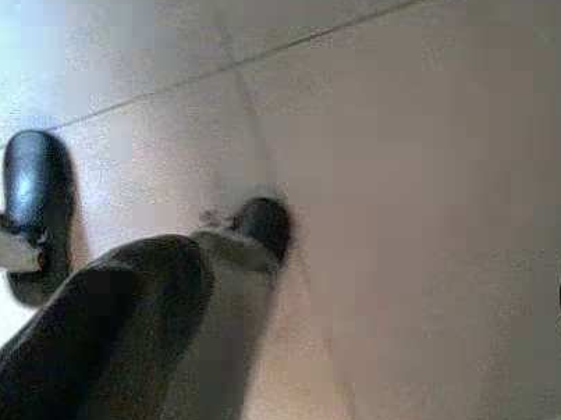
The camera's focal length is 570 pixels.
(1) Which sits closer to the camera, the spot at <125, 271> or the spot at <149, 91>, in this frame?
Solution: The spot at <125, 271>
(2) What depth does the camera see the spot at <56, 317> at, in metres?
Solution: Roughly 0.071 m
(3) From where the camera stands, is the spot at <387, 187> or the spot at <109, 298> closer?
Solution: The spot at <109, 298>
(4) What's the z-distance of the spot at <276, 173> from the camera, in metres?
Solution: Roughly 0.598 m
